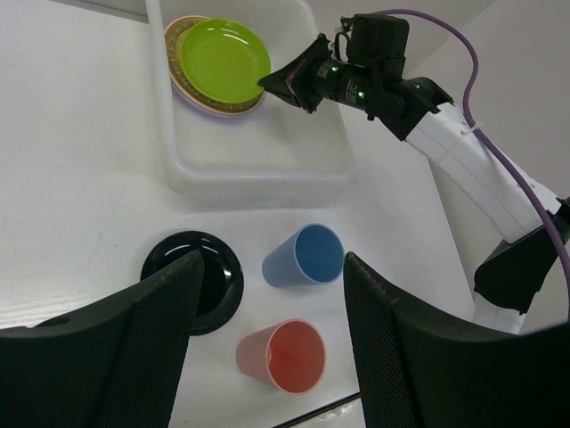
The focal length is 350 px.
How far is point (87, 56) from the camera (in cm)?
54.7
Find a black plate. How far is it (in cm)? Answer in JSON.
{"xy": [223, 285], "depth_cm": 52.6}
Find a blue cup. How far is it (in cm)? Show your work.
Location: (309, 259)
Opposite edges: (266, 257), (343, 252)
Span in the image = sqrt((343 - 266)**2 + (257 - 252)**2) = 77 px
Actual span ~ 12.3 cm
Distance from the camera = focal length * actual span / span in the image = 350 * 12.3 / 77 = 55.9 cm
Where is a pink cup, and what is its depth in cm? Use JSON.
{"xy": [283, 356], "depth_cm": 50.7}
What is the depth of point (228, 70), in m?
0.639
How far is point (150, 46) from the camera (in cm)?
60.9
